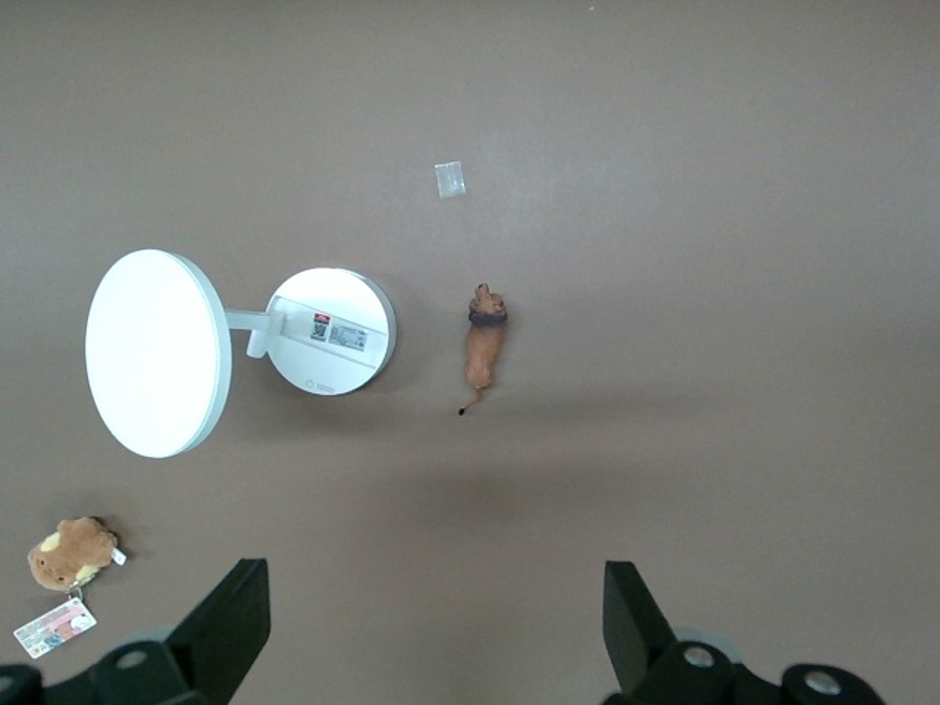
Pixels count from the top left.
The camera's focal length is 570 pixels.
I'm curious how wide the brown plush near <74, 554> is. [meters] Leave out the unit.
0.079

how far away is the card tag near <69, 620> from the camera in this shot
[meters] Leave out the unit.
0.607

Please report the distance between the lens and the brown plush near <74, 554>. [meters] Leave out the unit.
0.570

